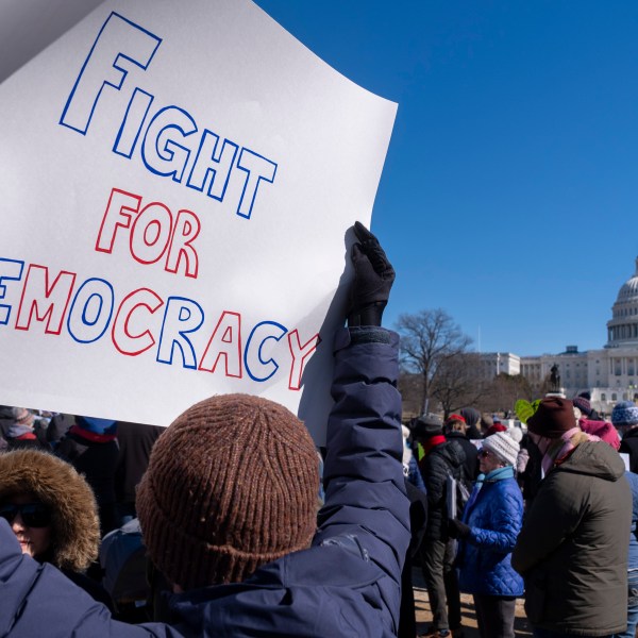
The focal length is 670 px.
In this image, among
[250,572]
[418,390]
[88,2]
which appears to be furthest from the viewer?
[418,390]

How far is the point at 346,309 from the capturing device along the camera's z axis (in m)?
2.16

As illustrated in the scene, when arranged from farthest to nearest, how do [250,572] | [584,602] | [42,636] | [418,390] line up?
[418,390]
[584,602]
[250,572]
[42,636]

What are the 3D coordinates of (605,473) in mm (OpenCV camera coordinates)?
(1354, 731, 3148)

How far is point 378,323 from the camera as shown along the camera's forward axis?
192cm

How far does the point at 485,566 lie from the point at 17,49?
155 inches

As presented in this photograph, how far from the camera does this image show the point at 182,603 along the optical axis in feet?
3.59

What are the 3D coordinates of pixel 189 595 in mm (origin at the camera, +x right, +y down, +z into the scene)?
(-214, 458, 1103)

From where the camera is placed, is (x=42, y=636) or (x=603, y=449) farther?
(x=603, y=449)

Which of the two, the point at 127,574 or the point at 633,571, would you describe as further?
the point at 633,571

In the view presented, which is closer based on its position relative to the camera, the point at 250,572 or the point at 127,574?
the point at 250,572

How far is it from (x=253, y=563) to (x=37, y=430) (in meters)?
7.98

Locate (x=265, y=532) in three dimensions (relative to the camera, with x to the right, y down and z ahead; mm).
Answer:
(-91, 361, 1129)

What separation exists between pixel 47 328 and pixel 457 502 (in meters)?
4.63

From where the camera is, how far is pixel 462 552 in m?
4.54

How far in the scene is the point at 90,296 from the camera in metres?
1.73

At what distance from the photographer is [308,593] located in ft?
3.46

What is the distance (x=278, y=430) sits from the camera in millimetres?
1191

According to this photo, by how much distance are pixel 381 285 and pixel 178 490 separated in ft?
3.46

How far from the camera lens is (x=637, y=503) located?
13.3 ft

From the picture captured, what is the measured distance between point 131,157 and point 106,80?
0.65ft

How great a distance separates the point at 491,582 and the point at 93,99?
3.78m

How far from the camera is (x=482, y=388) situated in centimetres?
5725
